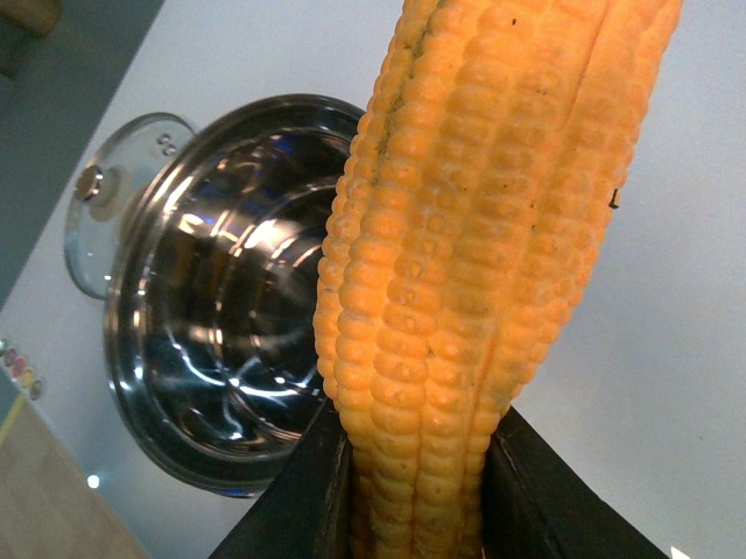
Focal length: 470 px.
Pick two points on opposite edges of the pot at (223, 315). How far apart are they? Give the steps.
Actual size ≈ 24.4 cm
Opposite edges: (196, 486), (247, 105)
Apparent size = √((247 − 196)² + (486 − 105)²) = 384 px
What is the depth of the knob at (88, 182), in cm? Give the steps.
Actual size ≈ 4.3 cm
Opposite edges: (83, 201), (94, 165)
Apparent size = √((94 − 83)² + (201 − 165)²) = 38 px
Distance = focal length × actual size ÷ apparent size = 470 × 4.3 ÷ 38 = 53.2 cm
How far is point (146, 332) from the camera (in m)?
0.337
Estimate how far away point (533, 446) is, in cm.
7.1
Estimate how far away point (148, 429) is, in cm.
29.5
